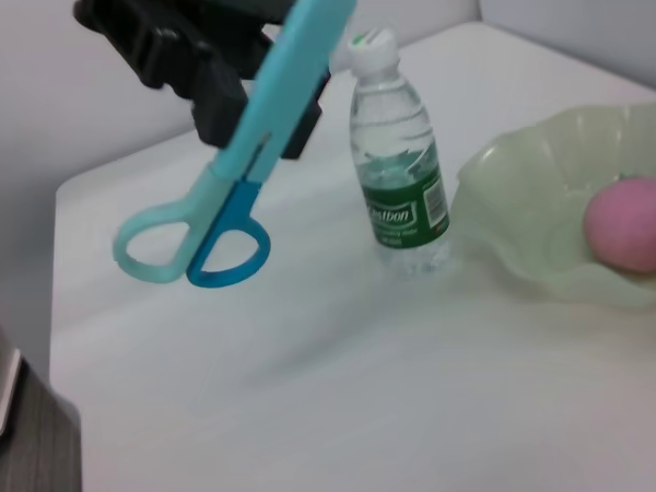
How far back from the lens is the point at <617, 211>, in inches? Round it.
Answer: 17
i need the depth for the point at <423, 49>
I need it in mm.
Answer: 872
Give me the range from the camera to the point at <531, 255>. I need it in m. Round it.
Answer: 0.49
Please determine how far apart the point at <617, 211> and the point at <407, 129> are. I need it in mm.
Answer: 144
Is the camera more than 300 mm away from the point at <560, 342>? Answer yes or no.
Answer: Yes
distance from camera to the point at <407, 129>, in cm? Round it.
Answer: 44
